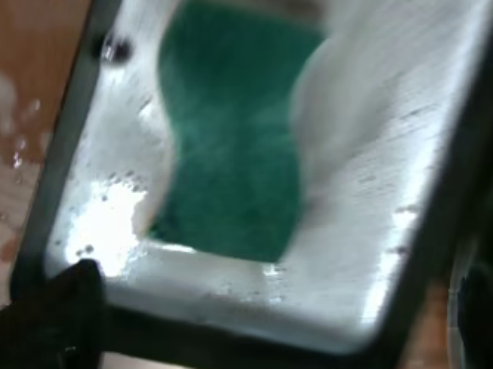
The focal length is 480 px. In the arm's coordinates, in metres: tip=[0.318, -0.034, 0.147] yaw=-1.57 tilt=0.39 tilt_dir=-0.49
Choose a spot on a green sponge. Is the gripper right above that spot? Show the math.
Green sponge: pixel (237, 51)
Spot straight below the gripper: (229, 159)
Error right in the picture ≈ 0.005 m
Error up in the picture ≈ 0.048 m
Picture right, in the arm's axes = (cos(yaw), sin(yaw)) = (cos(-1.57), sin(-1.57)) = (0.001, -1.000)
Picture up, in the arm's axes = (-sin(yaw), cos(yaw)) = (1.000, 0.001)
Move = error right * picture right + error up * picture up = 0.005 * (0.001, -1.000) + 0.048 * (1.000, 0.001) = (0.048, -0.005) m
Target = tip + move = (0.318, -0.034) + (0.048, -0.005) = (0.366, -0.039) m
Length of the move = sqrt(0.048^2 + (-0.005)^2) = 0.048 m
Lined up (within 0.02 m)? 0.048 >= 0.02, so no
